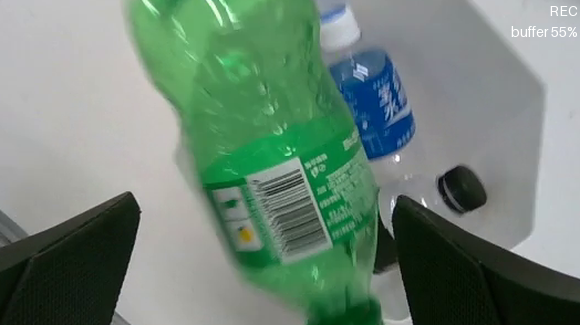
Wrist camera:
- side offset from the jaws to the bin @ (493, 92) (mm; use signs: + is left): -140
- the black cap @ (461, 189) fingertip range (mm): 202
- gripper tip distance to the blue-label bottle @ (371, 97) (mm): 193
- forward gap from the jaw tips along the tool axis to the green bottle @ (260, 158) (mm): 26
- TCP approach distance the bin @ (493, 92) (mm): 123
